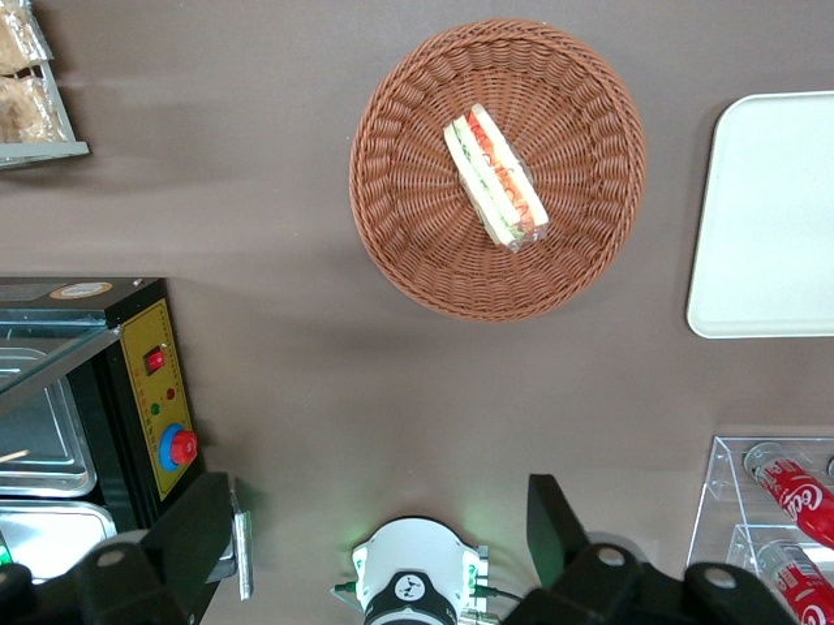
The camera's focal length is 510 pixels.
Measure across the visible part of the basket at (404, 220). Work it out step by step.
Actual size ≈ 29.0 cm
Edge pixels: (349, 170), (645, 170)
Size in pixels = 645 - 349 = 296 px
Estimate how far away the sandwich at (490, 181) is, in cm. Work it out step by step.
Actual size ≈ 5.4 cm
Edge pixels: (468, 193), (520, 165)
Size in pixels = √((520 - 468)² + (193 - 165)²) = 59 px
Distance from the camera = focal length × actual size / size in pixels = 510 × 5.4 / 59 = 46.7 cm
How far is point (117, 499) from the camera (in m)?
0.572
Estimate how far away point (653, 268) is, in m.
0.581
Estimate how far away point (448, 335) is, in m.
0.627
